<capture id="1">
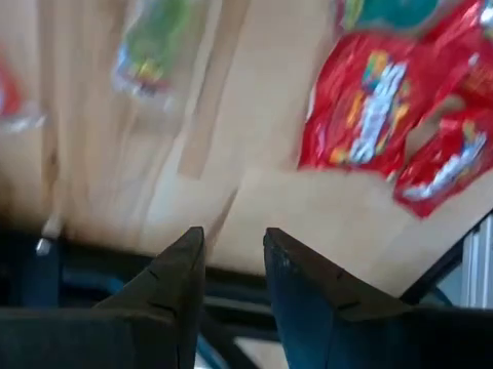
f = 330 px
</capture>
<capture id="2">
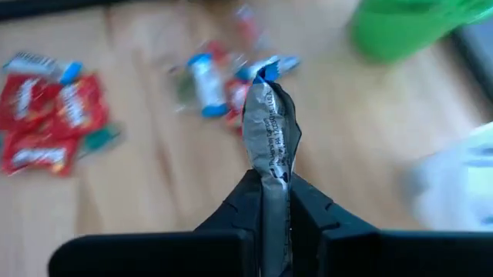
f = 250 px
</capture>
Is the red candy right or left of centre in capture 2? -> left
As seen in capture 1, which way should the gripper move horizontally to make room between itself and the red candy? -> left
